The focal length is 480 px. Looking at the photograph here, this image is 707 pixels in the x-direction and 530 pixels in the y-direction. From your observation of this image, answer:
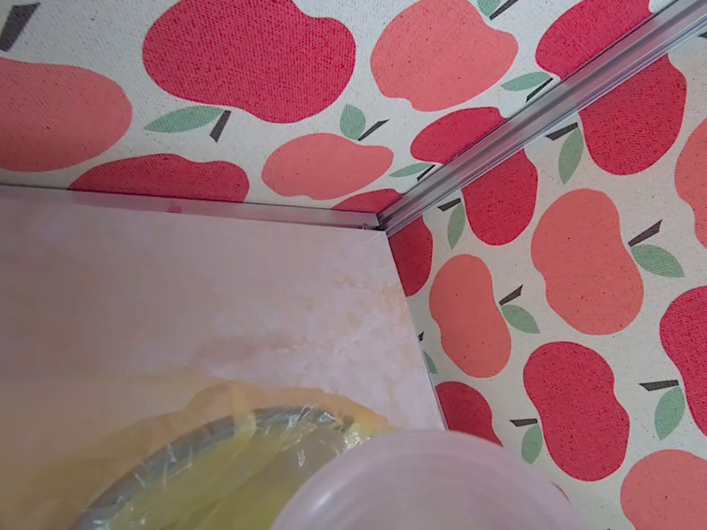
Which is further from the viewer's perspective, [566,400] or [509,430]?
[509,430]

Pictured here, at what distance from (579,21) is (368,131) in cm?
26.2

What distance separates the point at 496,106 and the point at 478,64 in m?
0.101

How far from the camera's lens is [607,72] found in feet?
1.915

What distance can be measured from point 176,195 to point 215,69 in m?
0.188

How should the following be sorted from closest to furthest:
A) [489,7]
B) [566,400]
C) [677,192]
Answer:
[489,7], [677,192], [566,400]

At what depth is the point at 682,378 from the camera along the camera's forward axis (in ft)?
1.733

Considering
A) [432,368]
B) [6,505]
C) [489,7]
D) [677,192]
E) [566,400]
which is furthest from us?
[432,368]

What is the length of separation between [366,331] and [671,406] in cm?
40.9

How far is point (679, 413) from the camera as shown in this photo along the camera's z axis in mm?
530

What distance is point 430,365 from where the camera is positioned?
80.8 cm

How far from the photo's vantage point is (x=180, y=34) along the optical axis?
40.4 cm

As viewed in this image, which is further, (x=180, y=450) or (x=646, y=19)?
(x=646, y=19)

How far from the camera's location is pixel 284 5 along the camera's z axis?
0.407m

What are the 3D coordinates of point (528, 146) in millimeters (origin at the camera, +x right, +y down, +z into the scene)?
(254, -159, 679)

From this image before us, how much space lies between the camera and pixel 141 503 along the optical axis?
18.2 cm

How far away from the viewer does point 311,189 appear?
0.685 meters

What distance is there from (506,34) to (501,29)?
11mm

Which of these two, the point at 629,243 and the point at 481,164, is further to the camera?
the point at 481,164

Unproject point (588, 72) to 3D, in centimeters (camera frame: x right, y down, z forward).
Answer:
(30.1, -23.0, 59.8)

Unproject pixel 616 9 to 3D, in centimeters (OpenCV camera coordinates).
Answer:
(29.4, -26.6, 52.1)

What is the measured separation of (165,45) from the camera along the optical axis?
409 mm

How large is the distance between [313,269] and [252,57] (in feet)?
0.901
